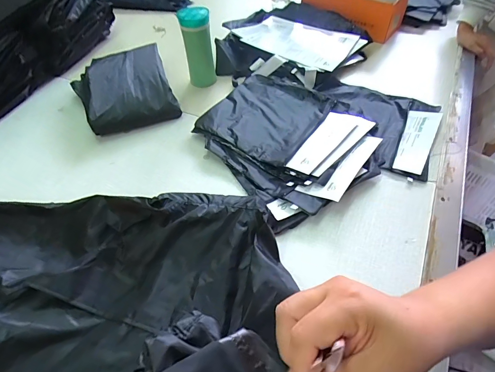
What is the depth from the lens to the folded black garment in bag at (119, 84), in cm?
83.6
